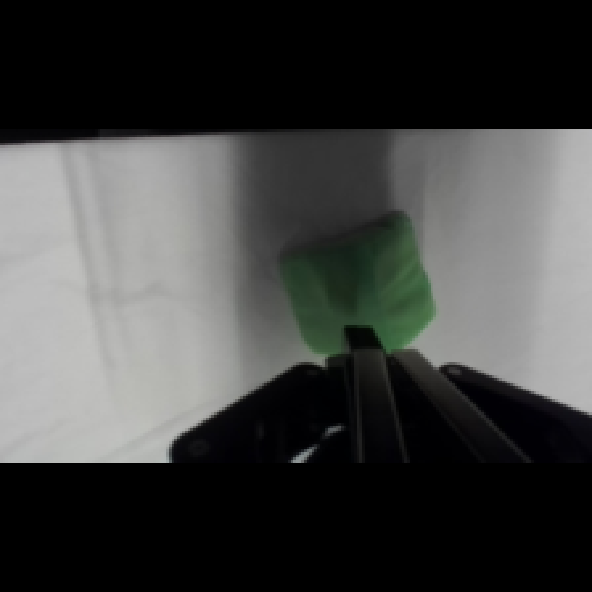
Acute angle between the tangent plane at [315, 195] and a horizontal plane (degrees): 0°
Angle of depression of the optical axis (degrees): 78°
